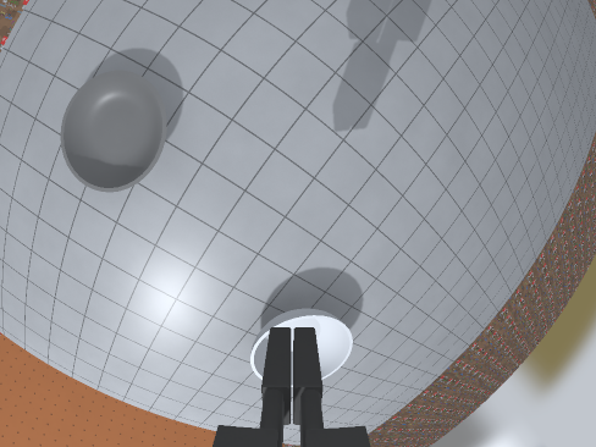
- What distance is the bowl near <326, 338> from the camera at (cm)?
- 25.8 cm
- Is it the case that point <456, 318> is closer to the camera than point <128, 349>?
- no
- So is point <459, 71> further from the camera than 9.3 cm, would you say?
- yes
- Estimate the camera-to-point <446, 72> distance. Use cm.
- 19.9 cm
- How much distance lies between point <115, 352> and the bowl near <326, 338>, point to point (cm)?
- 22.9 cm
